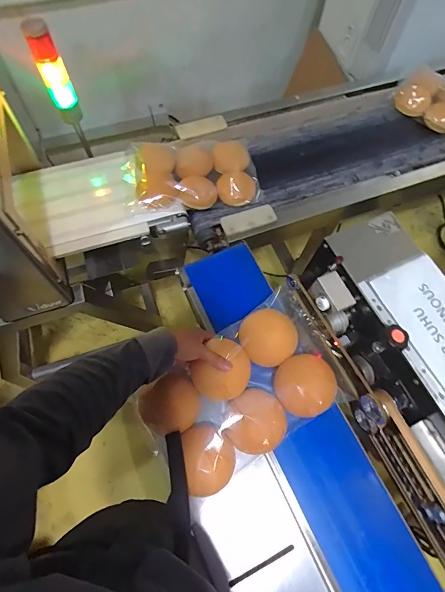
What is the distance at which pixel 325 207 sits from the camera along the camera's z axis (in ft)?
2.962

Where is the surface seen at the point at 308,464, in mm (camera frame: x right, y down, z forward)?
(146, 284, 582)

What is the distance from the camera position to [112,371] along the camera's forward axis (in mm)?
436

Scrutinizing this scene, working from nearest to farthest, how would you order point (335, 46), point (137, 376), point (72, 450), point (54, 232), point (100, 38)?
point (72, 450), point (137, 376), point (54, 232), point (335, 46), point (100, 38)

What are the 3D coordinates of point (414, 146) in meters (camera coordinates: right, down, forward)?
(0.551, -0.428, 0.991)

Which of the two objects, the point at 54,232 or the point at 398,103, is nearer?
the point at 54,232

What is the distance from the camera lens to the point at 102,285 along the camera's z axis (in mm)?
952

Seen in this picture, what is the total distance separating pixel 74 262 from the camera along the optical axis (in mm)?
1203

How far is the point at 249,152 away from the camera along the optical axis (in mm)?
919

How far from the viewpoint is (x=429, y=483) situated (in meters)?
0.488

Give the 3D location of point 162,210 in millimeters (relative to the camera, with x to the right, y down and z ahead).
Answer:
(-142, -202, 818)

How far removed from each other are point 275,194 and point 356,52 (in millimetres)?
709

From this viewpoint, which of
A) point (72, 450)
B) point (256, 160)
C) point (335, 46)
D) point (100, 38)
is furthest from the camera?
point (100, 38)

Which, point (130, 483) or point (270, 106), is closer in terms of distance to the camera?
point (270, 106)

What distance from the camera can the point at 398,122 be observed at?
1.010 m

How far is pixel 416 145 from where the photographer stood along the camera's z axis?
991 millimetres

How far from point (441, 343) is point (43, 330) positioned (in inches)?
55.18

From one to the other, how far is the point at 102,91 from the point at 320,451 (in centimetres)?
157.2

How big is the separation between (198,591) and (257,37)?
2.028 meters

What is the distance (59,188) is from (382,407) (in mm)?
879

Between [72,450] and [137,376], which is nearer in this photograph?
[72,450]

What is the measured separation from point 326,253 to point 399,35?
0.949 metres

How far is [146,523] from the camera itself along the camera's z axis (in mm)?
472
